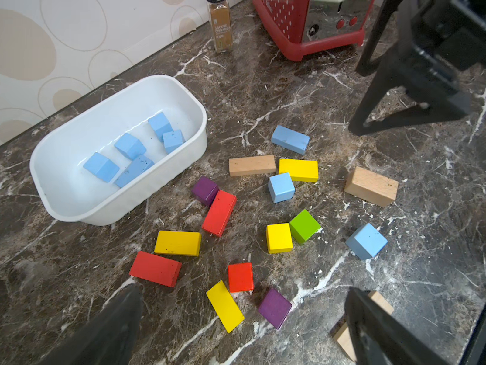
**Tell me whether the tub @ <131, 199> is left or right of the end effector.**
left

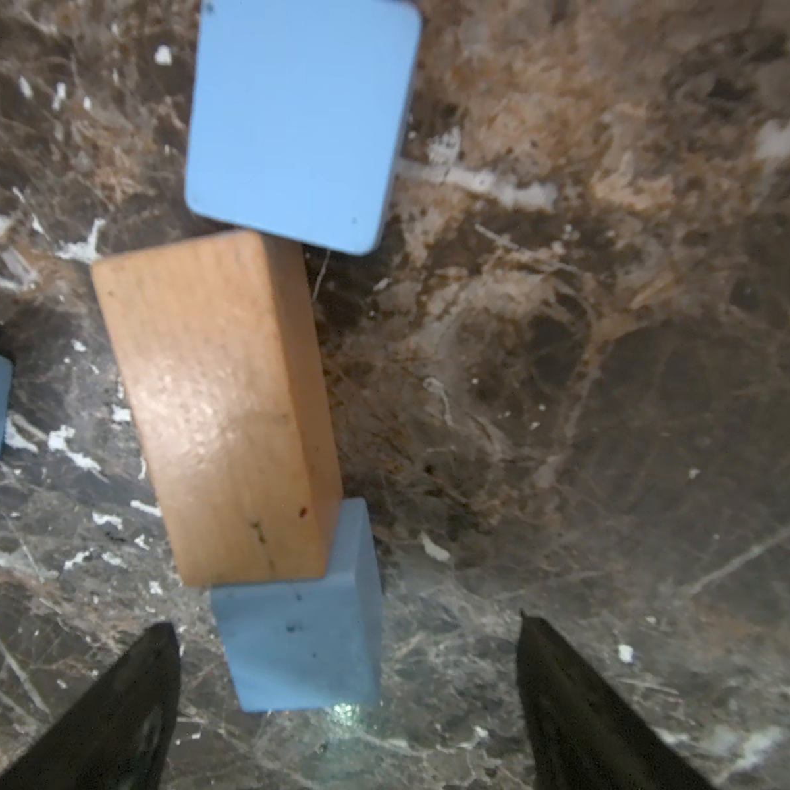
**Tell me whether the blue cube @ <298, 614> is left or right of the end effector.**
left

